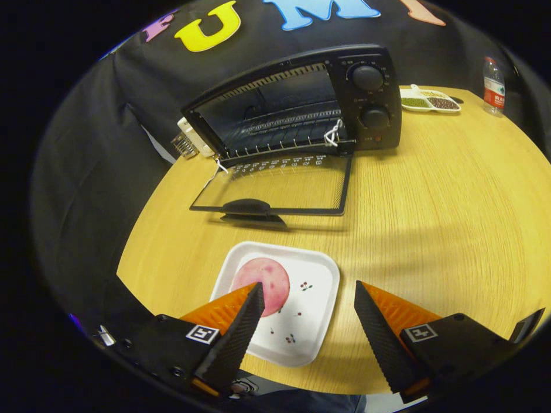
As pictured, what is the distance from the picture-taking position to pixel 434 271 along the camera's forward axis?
0.13 m

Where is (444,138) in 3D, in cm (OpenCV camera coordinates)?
(26.1, -13.4, 20.0)

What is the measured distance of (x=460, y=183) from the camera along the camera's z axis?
0.501ft

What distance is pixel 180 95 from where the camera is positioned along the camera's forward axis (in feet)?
2.23

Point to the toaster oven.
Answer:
[307,106]

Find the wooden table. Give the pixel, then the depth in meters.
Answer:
(459, 217), 0.136 meters

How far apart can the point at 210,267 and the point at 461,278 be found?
0.32m

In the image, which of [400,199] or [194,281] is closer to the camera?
[400,199]

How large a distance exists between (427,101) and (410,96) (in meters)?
0.05

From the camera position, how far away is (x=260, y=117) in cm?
41.8

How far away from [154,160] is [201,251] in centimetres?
91.5

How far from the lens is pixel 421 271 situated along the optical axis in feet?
0.44

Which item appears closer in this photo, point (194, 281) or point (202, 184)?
point (194, 281)

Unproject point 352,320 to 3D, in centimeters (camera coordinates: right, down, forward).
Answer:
(6.9, 12.8, 14.5)

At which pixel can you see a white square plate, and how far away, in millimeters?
(316,275), 187 millimeters

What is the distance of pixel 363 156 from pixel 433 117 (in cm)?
20.8

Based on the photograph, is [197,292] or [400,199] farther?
[197,292]

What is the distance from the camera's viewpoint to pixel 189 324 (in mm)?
72

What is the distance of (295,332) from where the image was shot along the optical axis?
0.16 m

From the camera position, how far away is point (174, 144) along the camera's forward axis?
1.947 ft
